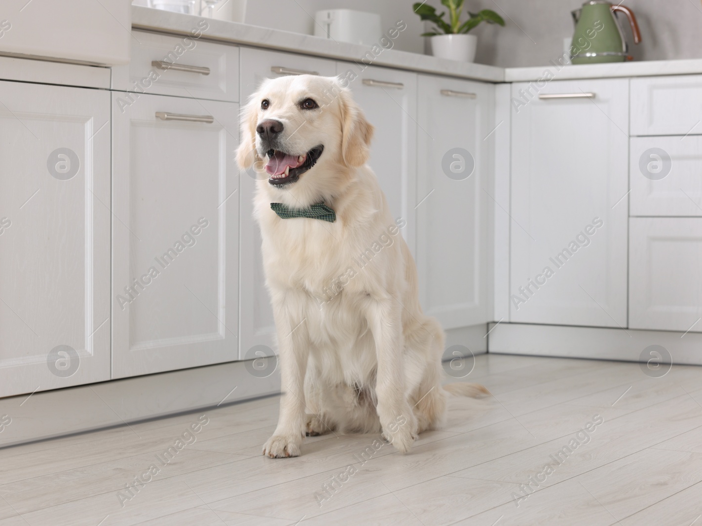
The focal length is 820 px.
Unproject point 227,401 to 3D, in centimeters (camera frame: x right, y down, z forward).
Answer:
(-40, 45, 268)

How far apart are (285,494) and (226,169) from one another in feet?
3.94

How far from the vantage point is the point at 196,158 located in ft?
8.26

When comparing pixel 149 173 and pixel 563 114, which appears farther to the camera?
pixel 563 114

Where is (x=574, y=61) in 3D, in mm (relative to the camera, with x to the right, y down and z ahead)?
(1026, -924, 3753)

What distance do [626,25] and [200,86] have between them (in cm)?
228

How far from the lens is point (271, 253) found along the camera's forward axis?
2094 mm

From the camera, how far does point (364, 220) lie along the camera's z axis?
6.69ft

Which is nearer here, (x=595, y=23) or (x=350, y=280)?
(x=350, y=280)

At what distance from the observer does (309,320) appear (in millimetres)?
2089

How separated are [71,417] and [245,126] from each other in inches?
36.8

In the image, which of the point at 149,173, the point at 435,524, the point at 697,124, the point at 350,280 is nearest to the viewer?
the point at 435,524

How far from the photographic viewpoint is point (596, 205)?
3.42 m

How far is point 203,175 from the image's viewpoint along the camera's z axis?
2.54m

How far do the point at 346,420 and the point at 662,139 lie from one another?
188 cm

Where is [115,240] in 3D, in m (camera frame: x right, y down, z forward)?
(-0.66, -0.06, 2.30)

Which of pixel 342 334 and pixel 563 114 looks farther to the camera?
pixel 563 114

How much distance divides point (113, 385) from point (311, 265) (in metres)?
0.75

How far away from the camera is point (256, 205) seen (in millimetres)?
2161

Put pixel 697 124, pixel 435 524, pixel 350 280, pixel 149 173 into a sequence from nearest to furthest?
pixel 435 524 → pixel 350 280 → pixel 149 173 → pixel 697 124

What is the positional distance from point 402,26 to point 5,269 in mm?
2647

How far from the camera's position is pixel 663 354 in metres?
3.35

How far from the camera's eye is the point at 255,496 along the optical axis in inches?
67.6
